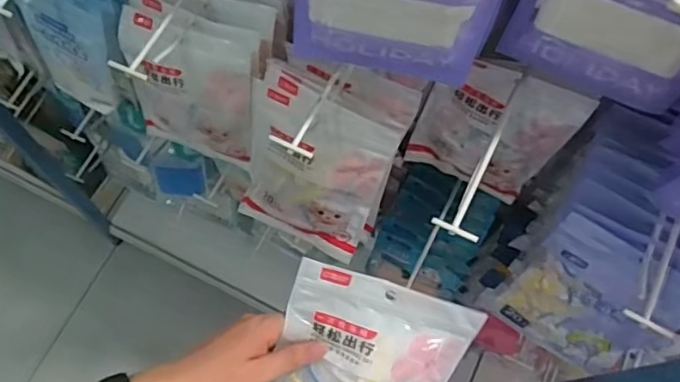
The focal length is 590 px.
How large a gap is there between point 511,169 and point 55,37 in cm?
57.4

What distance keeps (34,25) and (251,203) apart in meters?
0.337

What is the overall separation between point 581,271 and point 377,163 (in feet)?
0.769

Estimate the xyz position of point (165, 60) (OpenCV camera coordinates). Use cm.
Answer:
(-19.0, -14.0, 63.8)

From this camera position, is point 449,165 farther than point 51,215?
No

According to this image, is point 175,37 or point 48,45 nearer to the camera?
point 175,37

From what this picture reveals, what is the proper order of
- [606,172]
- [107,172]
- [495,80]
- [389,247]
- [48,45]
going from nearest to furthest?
[606,172]
[495,80]
[48,45]
[389,247]
[107,172]

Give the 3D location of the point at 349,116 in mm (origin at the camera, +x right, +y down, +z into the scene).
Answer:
(8, -73, 595)

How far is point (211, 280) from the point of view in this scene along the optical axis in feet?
5.222

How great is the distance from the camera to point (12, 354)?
1579 mm

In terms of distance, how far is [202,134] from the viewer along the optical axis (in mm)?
743

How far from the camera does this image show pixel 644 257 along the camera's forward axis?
569 mm

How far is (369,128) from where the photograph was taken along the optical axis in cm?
60.2

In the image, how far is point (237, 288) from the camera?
61.94 inches

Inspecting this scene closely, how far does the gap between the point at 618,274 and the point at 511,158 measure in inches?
7.42

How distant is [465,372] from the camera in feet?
4.678

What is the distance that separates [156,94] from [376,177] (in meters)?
0.299

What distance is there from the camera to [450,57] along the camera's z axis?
49.4 centimetres

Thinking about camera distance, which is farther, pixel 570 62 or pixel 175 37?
pixel 175 37

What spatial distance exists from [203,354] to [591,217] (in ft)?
1.293

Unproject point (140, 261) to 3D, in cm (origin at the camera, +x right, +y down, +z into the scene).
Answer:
(-56.5, 20.0, 162.3)

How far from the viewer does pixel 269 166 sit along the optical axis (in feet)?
2.232

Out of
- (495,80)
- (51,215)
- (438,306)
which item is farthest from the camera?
(51,215)
